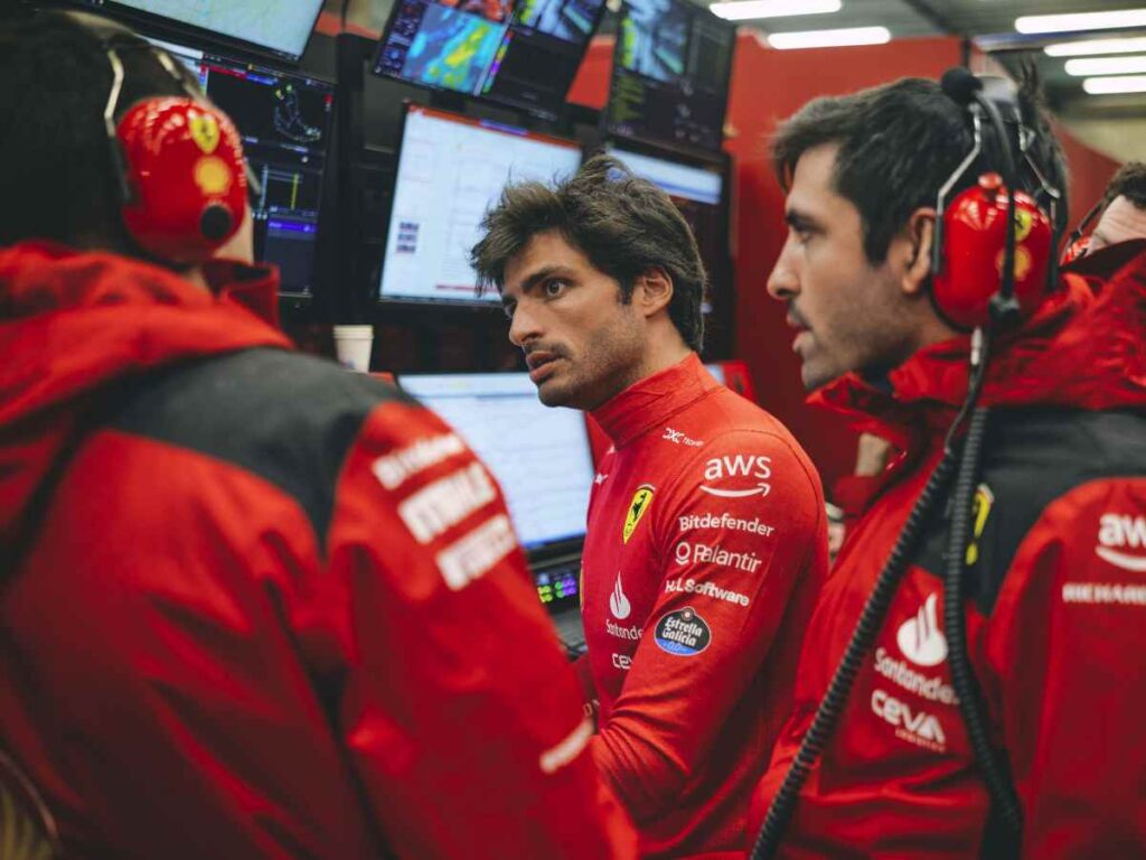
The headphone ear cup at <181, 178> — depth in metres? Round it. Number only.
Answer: 1.2
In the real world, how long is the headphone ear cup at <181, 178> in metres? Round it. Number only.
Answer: 0.1
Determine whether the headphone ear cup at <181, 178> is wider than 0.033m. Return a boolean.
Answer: true
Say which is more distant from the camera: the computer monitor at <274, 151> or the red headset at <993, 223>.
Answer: computer monitor
